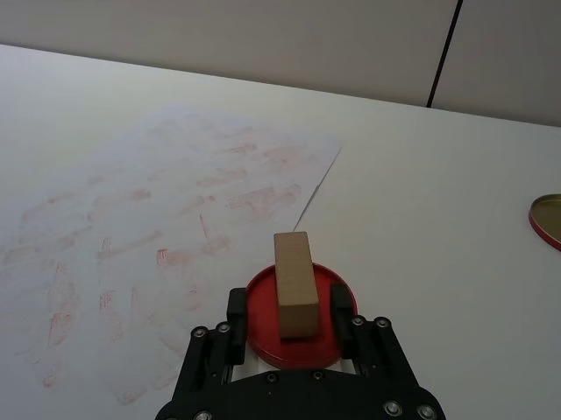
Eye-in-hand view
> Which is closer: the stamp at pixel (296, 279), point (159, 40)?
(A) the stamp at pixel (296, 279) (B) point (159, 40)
A
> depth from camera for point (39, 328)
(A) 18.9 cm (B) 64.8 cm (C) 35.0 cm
A
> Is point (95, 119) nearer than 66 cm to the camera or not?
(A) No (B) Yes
B
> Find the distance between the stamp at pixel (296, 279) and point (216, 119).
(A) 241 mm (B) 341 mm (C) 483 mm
A
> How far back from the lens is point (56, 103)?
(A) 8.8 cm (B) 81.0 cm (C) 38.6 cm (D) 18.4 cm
C
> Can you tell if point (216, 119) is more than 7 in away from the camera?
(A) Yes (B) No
A
